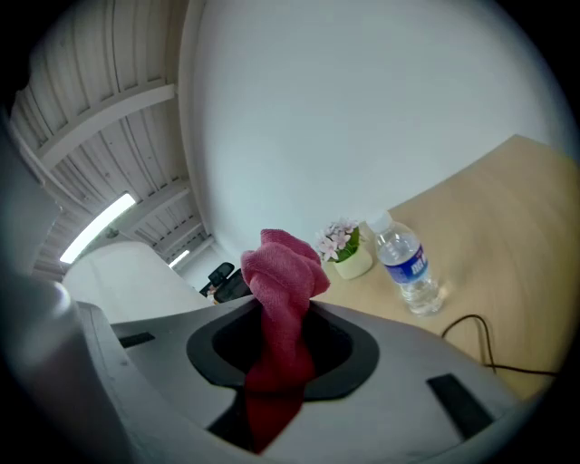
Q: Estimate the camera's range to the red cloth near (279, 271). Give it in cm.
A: 9.0cm or so.
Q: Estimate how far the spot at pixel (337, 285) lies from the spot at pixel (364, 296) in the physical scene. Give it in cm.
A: I get 14.7cm.
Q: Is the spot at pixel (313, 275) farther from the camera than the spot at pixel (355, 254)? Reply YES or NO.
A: NO
